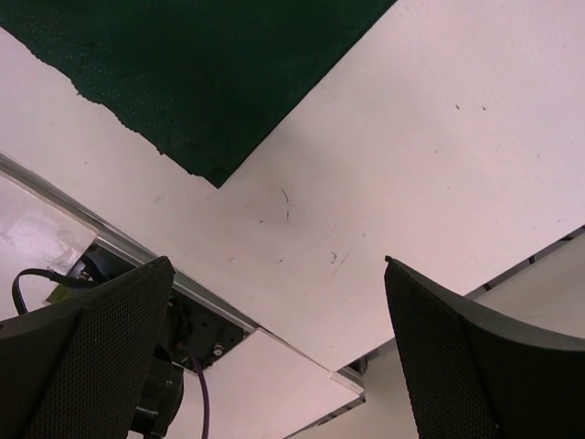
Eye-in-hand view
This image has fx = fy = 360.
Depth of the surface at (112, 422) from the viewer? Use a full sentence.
The estimated depth of the surface at (112, 422) from the camera is 10.1 centimetres.
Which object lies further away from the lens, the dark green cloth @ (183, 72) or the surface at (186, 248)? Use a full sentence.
Looking at the dark green cloth @ (183, 72) and the surface at (186, 248), the one further back is the surface at (186, 248).
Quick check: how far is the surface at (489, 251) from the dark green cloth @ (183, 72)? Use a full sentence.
The direct distance between the surface at (489, 251) and the dark green cloth @ (183, 72) works out to 33.5 centimetres.
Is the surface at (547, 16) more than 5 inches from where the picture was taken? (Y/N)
Y
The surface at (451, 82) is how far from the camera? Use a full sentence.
The depth of the surface at (451, 82) is 27.8 centimetres.
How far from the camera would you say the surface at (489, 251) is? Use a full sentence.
The range from the camera to the surface at (489, 251) is 36.9 centimetres.
